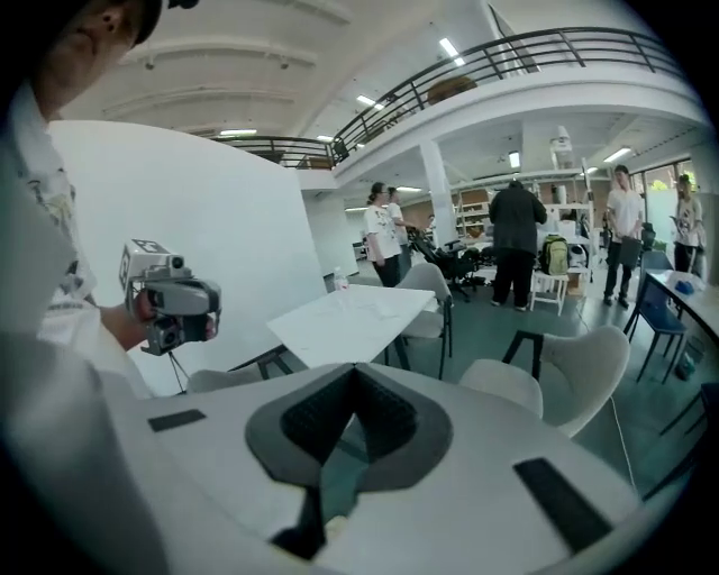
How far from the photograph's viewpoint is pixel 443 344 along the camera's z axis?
3.371 ft

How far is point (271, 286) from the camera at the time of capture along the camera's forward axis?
170.1 cm

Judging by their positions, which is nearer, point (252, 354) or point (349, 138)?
point (252, 354)

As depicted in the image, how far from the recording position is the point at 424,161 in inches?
90.05

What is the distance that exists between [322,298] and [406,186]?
464.9 centimetres

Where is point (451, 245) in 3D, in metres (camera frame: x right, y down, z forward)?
(1.430, -0.607, 2.411)

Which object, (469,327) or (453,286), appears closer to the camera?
(469,327)

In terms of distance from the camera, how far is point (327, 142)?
11.848 ft

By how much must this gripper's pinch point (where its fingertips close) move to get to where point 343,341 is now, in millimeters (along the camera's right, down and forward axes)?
(-52, 165, 514)

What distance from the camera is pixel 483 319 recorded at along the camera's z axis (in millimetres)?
1653

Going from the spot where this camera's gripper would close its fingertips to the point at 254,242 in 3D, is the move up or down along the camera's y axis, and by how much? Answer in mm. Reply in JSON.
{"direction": "up", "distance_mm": 490}

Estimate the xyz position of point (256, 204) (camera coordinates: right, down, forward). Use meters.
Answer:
(-1.087, -0.848, 1.552)

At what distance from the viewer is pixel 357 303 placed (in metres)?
0.944

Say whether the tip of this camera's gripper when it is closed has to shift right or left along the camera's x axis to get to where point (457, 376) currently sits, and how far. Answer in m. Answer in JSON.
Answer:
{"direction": "right", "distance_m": 0.777}

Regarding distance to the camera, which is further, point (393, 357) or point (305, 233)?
point (305, 233)

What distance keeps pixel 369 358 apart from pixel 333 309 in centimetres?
47.5

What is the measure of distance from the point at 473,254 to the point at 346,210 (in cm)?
486.7

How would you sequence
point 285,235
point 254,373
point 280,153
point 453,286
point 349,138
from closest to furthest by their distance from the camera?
point 254,373, point 285,235, point 453,286, point 280,153, point 349,138

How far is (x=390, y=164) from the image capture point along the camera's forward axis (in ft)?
9.936

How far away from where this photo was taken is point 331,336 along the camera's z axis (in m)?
0.673

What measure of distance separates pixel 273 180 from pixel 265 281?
1.175 meters

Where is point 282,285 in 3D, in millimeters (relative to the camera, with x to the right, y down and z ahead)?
(-850, 15, 1795)

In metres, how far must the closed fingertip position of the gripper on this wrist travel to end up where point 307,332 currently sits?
0.689

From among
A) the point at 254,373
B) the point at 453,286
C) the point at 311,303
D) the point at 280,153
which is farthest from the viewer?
the point at 280,153

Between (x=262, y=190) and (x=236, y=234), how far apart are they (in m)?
0.583

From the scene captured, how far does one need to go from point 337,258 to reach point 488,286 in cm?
441.4

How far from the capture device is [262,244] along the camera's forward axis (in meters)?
1.620
